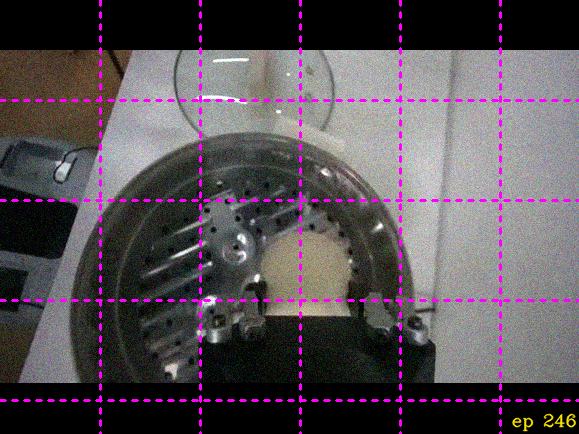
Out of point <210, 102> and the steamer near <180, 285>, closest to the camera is the steamer near <180, 285>.
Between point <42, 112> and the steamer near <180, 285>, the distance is 131.4 cm.
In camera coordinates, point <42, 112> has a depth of 117.2 cm.
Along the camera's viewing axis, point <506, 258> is 41.7 cm out.
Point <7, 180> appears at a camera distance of 87.9 cm.
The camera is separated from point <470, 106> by 56.3 cm.
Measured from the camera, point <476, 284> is 45.5 cm away.
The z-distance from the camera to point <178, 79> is 51.9 cm.
